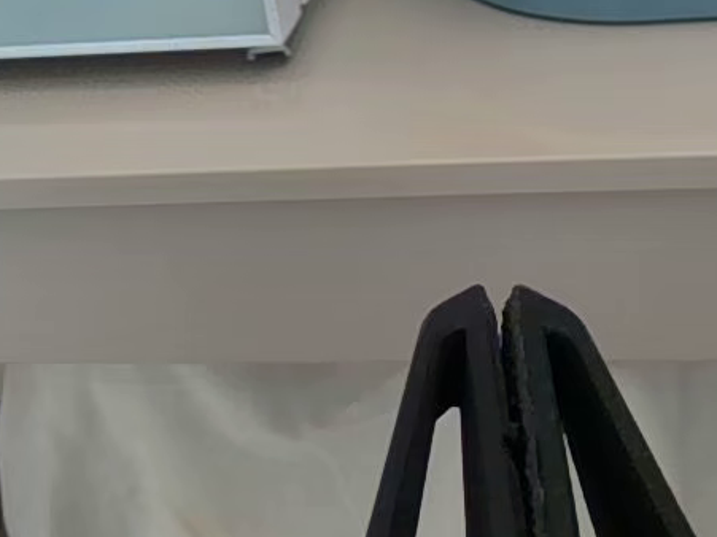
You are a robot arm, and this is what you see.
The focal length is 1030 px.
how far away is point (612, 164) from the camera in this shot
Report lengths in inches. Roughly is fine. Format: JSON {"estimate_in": 15}
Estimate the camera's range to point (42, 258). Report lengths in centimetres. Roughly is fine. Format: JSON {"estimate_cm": 45}
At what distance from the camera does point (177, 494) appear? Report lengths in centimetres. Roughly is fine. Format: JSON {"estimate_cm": 67}
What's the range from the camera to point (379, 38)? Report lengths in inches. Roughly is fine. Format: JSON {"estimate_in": 19}
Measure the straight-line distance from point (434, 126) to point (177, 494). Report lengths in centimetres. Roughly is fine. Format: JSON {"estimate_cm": 36}
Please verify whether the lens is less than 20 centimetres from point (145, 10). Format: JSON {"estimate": false}
